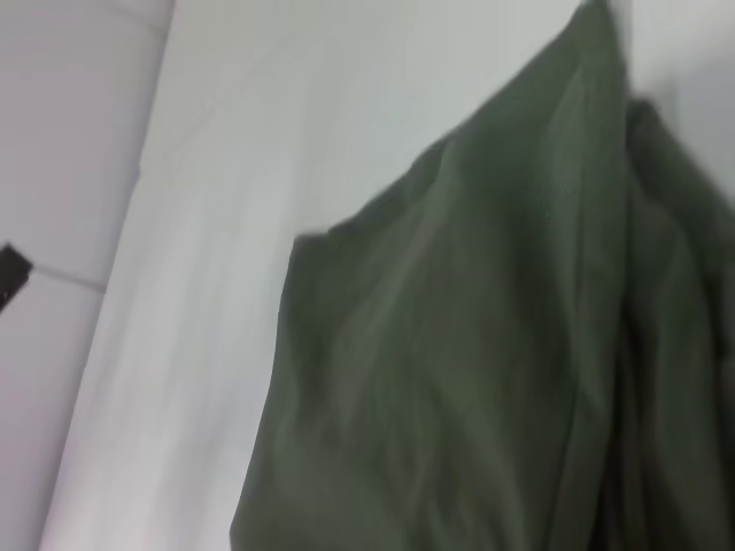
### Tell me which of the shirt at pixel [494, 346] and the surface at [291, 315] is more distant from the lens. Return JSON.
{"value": "surface at [291, 315]"}

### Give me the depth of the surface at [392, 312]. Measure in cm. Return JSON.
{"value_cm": 35.8}

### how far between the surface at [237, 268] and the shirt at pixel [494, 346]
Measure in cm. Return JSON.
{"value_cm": 33.3}

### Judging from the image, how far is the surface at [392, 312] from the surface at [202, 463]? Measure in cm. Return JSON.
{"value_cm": 24.6}

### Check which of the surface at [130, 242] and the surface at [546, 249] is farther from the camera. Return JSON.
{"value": "surface at [130, 242]"}

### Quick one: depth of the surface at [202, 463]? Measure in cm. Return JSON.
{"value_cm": 52.2}

